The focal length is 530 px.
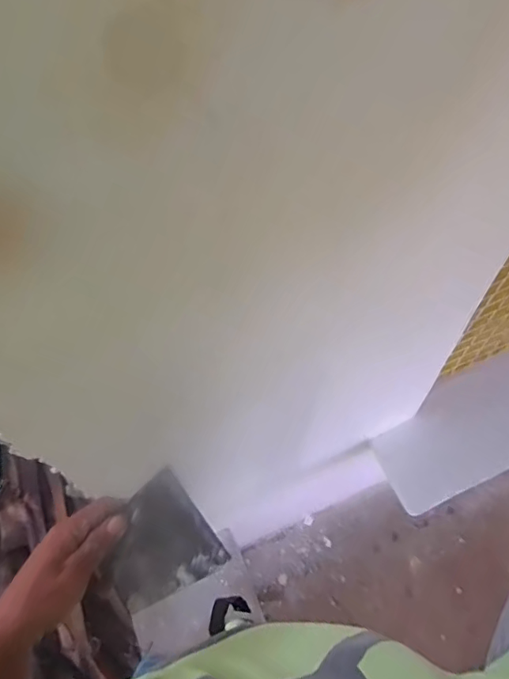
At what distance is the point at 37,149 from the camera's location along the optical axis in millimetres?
450

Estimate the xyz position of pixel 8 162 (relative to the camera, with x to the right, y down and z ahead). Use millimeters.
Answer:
(-204, -146, 437)

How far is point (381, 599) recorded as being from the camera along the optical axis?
1853mm

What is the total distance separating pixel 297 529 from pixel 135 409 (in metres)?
1.387

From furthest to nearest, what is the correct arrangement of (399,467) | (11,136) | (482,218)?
(399,467) > (482,218) > (11,136)

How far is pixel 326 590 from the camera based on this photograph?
1872mm

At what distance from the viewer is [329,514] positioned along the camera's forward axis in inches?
75.64

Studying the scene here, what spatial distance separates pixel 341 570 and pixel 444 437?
32.91 inches

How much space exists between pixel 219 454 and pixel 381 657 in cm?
89.4

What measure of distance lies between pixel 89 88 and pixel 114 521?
344mm

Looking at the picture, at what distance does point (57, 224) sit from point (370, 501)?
1.686 meters

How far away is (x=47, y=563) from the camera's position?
0.426 meters

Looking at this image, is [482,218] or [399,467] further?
[399,467]

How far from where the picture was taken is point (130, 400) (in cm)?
66.9

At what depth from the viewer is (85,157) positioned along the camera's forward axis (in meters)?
0.482

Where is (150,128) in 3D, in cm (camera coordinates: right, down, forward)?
(-6.8, -13.8, 34.7)

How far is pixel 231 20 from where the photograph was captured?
0.986 ft

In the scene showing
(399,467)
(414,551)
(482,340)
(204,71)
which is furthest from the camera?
(414,551)

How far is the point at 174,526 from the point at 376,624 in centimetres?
166.3

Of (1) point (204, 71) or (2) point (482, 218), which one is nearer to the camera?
(1) point (204, 71)

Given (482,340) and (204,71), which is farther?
(482,340)

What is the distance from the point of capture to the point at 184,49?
0.998ft

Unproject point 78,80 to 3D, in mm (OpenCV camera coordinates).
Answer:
(-104, -153, 312)
